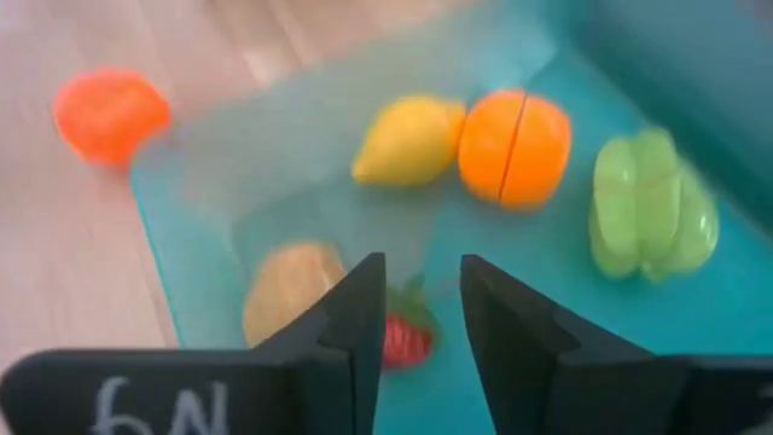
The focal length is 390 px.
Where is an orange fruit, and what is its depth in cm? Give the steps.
Position in the image: (516, 134)
Edge pixels: (493, 202), (533, 96)
Span in the image = √((533 - 493)² + (202 - 96)²) = 113 px
True span ≈ 5.2 cm
Distance = focal length · true span / span in the image = 390 · 5.2 / 113 = 17.9 cm
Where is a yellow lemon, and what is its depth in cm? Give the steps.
Position in the image: (406, 156)
Edge pixels: (400, 185), (416, 96)
Span in the image = √((416 - 400)² + (185 - 96)²) = 90 px
True span ≈ 4.4 cm
Distance = focal length · true span / span in the image = 390 · 4.4 / 90 = 19.1 cm
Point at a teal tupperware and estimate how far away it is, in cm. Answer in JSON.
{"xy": [661, 62], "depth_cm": 20.3}
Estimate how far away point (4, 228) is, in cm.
21.5
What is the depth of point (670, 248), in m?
0.16
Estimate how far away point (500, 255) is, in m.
0.20
